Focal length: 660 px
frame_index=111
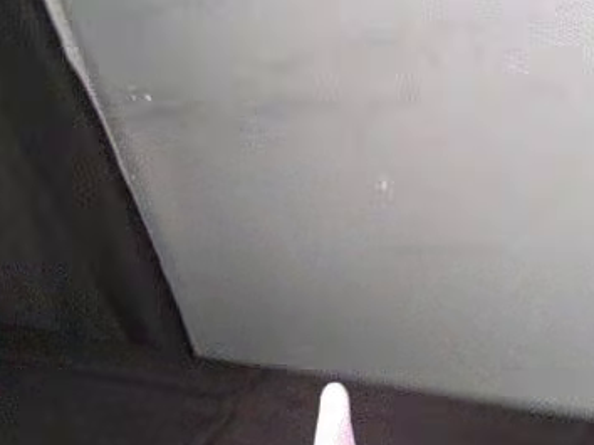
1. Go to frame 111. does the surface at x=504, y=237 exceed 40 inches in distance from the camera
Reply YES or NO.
NO
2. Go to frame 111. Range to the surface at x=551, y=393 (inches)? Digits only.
32.6
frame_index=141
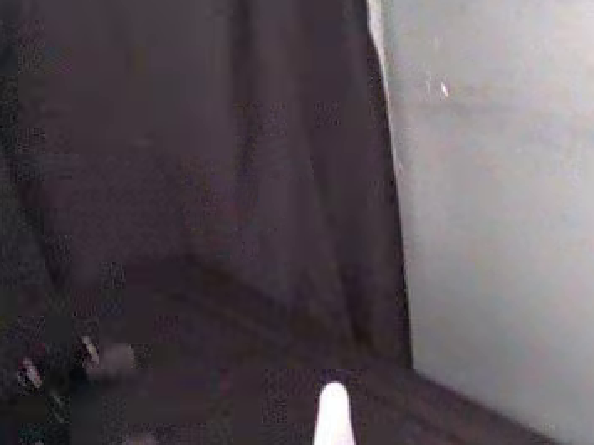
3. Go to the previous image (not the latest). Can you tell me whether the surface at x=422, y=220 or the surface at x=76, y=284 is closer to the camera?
surface at x=422, y=220
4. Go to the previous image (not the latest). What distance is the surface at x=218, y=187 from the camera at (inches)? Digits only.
36.5
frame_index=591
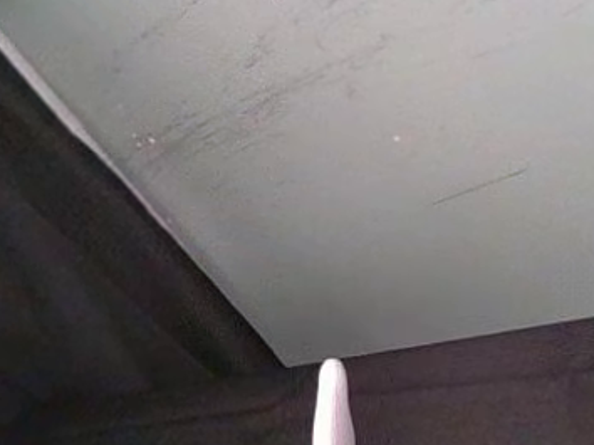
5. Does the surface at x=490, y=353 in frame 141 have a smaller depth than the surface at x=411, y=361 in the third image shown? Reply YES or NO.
NO
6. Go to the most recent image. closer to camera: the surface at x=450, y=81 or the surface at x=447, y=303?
surface at x=450, y=81
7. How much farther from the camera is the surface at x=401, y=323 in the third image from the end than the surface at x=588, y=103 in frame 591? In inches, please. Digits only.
10.1
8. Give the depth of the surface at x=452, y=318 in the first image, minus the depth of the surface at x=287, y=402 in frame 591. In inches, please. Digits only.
13.1
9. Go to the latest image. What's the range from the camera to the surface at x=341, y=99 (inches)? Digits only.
29.0
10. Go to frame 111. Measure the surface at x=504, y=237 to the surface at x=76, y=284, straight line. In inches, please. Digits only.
25.0
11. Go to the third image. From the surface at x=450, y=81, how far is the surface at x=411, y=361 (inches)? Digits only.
13.0
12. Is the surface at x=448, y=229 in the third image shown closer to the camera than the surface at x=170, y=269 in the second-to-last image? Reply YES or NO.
YES
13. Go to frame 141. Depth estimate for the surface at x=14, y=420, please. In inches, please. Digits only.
16.1
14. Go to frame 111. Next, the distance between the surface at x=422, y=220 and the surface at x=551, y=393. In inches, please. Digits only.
10.9
